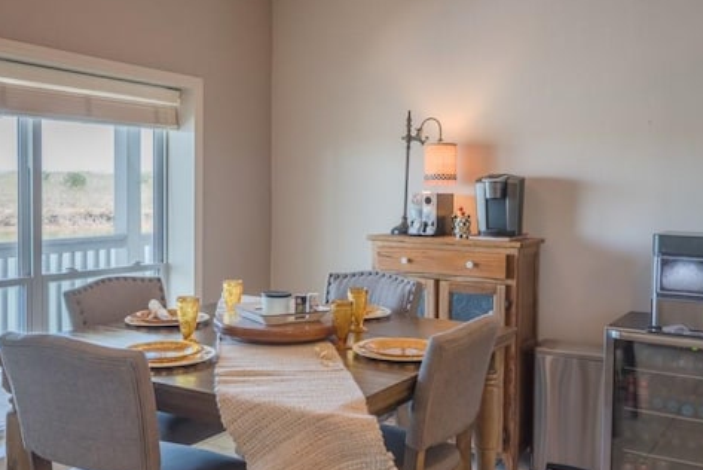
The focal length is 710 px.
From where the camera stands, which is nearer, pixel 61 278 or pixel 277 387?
pixel 277 387

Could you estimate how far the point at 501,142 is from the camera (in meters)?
3.84

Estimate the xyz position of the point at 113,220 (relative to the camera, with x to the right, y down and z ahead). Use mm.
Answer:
(-1305, -78, 3850)

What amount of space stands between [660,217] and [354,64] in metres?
1.94

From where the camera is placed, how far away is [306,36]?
4427mm

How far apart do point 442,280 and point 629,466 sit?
3.89ft

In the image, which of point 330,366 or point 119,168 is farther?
point 119,168

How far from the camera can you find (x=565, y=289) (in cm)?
370

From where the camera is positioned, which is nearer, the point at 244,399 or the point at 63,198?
the point at 244,399

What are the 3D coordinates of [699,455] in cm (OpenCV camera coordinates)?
(150, 95, 311)

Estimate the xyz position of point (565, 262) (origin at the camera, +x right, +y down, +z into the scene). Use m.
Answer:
(1.11, 0.14, 3.69)

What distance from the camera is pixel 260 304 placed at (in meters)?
2.84

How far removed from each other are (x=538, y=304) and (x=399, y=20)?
1806 mm

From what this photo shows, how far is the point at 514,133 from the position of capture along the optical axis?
3800mm

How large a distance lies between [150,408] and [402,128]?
8.79 feet

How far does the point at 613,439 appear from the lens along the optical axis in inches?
127

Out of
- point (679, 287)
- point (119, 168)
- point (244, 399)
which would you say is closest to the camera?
point (244, 399)

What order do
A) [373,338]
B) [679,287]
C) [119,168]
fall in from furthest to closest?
[119,168], [679,287], [373,338]

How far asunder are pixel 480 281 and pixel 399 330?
1005mm

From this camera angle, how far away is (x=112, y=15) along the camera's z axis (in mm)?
3444

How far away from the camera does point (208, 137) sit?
13.4ft

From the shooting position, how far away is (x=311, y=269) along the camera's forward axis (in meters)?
4.50

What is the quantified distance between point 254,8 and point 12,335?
9.89ft
